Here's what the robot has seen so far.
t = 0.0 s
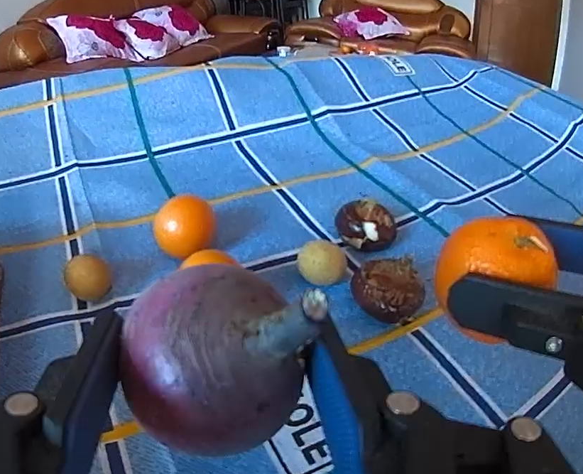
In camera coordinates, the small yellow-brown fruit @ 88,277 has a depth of 210 mm.
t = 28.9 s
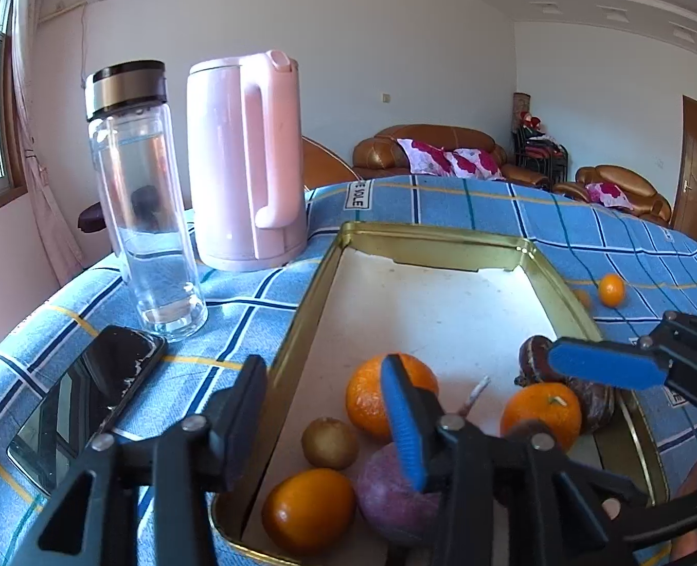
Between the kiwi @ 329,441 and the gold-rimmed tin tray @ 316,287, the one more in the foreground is the kiwi.
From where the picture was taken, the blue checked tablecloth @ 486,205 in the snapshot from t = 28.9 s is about 405 mm away.
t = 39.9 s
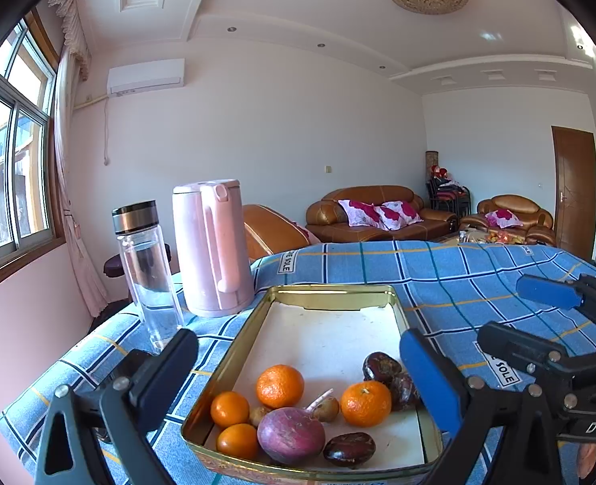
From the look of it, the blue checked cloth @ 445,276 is 432 mm from the camera.
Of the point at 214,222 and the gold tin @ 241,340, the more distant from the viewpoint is the point at 214,222.
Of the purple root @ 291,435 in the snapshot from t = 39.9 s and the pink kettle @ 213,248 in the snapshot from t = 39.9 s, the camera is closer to the purple root.
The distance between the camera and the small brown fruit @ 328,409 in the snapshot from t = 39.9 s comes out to 175 mm.
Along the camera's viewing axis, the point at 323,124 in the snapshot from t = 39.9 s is 2872 mm out.
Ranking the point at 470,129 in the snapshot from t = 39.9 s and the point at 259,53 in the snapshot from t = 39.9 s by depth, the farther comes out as the point at 470,129 in the snapshot from t = 39.9 s.
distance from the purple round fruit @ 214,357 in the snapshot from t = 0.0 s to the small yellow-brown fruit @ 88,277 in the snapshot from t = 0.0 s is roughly 149 mm
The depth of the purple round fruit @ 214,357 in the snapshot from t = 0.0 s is 92 mm.
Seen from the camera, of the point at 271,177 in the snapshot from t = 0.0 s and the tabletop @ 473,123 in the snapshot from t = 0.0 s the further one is the tabletop @ 473,123 in the snapshot from t = 0.0 s.
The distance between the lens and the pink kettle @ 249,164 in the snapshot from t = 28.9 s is 264 mm.
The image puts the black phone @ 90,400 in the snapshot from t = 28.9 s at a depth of 149 mm.
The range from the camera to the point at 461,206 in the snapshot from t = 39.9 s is 3371 mm.
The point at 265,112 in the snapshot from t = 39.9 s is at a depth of 2473 mm.
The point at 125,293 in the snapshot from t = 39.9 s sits 1912 mm from the camera.
